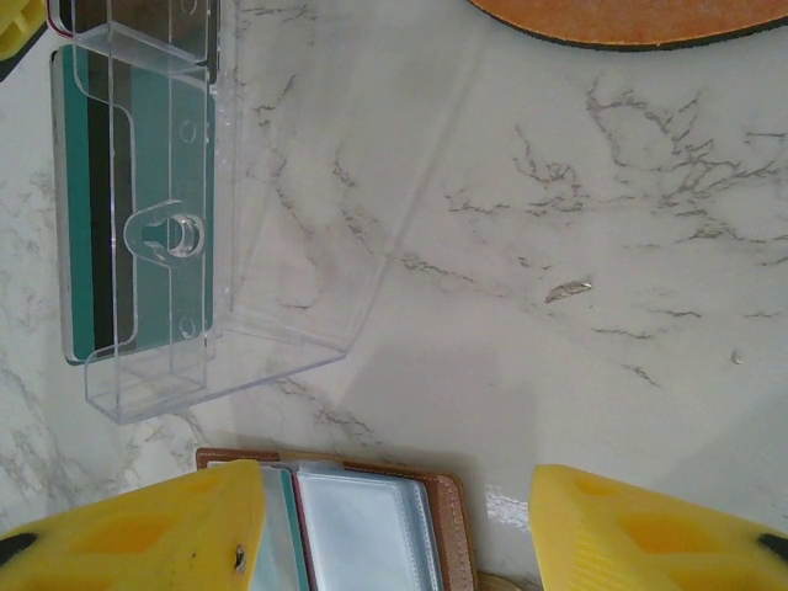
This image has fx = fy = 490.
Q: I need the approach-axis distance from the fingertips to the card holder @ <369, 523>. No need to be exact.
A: The forward distance from the fingertips along the gripper's pointing direction to the card holder @ <369, 523> is 7 cm.
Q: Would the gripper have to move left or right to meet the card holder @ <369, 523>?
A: Relative to the gripper, the card holder @ <369, 523> is on the left.
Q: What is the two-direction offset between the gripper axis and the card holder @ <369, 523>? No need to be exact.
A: The sideways and vertical offset from the gripper's axis to the card holder @ <369, 523> is 1 cm left and 9 cm down.
